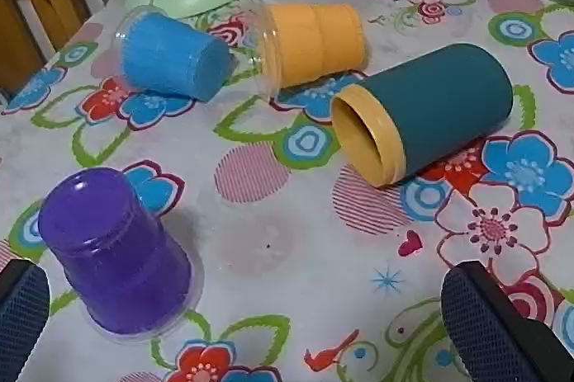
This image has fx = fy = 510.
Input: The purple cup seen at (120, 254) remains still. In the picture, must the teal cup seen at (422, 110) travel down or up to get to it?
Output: down
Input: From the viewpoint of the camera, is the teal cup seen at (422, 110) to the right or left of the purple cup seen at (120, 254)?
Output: right
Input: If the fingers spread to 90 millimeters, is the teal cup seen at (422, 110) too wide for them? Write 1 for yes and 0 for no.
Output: 0
